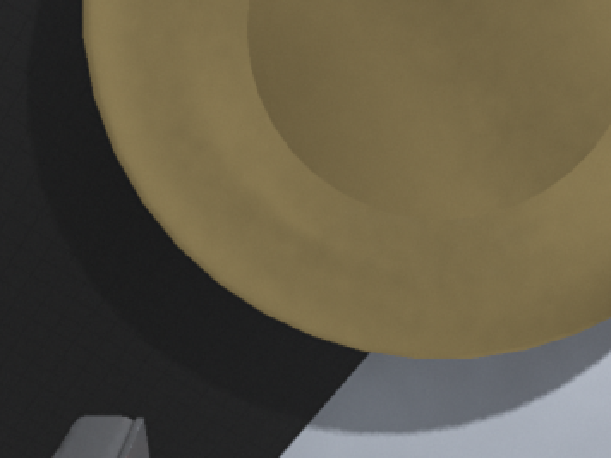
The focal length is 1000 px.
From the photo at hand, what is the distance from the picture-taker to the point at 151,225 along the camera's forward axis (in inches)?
15.66

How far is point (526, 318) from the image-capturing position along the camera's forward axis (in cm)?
37.3

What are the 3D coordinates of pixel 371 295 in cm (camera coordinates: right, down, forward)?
(2.5, 2.6, 38.2)

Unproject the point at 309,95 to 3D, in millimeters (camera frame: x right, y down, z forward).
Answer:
(2, -48, 361)

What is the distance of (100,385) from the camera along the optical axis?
1.431ft

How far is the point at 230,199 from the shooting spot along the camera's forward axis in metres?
0.37

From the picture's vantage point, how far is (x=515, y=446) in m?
0.43

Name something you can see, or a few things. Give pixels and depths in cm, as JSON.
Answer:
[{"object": "plate", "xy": [443, 67], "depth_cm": 35.0}]

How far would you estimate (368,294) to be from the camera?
1.253ft

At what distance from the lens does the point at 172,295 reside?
0.41 m

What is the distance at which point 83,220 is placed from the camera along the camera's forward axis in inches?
15.76
